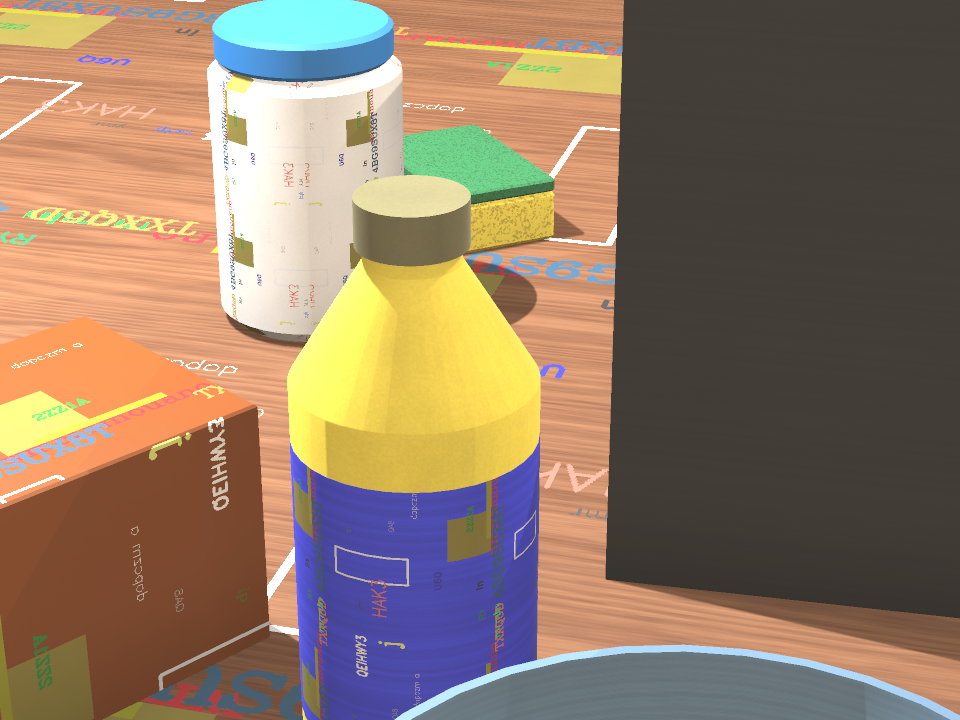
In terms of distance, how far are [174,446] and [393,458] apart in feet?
0.31

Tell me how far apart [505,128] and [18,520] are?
566mm

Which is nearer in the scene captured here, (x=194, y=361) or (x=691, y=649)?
(x=691, y=649)

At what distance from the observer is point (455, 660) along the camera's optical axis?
20.58 inches

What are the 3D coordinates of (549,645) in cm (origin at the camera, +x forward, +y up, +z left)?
(61.4, -8.8, -2.2)

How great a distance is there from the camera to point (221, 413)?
1.893 ft

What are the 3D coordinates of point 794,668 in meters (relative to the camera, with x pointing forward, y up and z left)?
(0.475, -0.074, -0.075)

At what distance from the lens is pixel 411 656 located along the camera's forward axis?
0.52m

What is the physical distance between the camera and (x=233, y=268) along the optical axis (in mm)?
809

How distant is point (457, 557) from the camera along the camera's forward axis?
1.672 feet

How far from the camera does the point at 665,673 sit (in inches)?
18.96

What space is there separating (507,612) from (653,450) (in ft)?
0.38

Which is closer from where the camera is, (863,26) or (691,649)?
(691,649)

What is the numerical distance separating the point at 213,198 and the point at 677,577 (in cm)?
40.2

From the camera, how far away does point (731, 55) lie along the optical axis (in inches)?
22.29

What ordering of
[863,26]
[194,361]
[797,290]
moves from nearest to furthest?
1. [863,26]
2. [797,290]
3. [194,361]

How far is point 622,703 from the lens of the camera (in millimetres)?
483

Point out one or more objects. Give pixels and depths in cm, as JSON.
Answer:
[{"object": "jar", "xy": [297, 151], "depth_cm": 77.3}]
